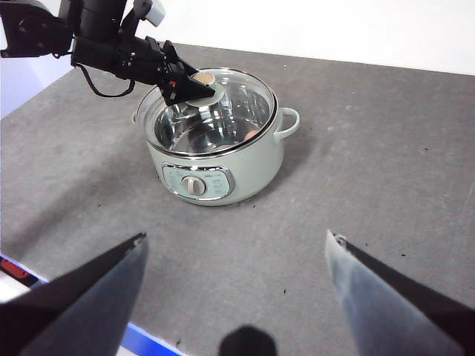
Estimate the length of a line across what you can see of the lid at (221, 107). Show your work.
True span ≈ 23.0 cm
Edges: (146, 137), (269, 89)
Span in pixels = sqrt((269 - 146)^2 + (137 - 89)^2) = 132 px
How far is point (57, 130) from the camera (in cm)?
83.0
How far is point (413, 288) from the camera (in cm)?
9.2
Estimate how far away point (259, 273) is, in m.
0.510
